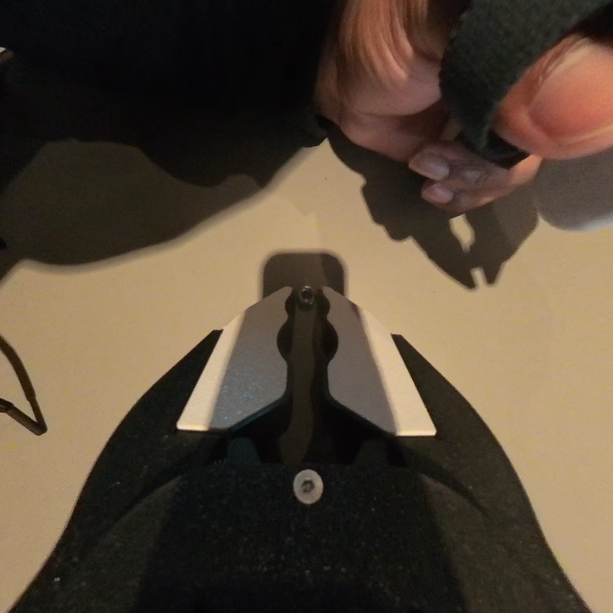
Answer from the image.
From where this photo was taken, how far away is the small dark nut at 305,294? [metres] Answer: 0.146 metres
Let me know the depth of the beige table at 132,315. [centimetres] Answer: 15.0 centimetres
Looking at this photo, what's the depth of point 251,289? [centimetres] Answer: 15.0 centimetres
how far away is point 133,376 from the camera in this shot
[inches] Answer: 5.6 inches
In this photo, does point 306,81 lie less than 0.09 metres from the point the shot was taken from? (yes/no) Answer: no
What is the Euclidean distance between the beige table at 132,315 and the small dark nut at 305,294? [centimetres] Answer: 10.2 centimetres
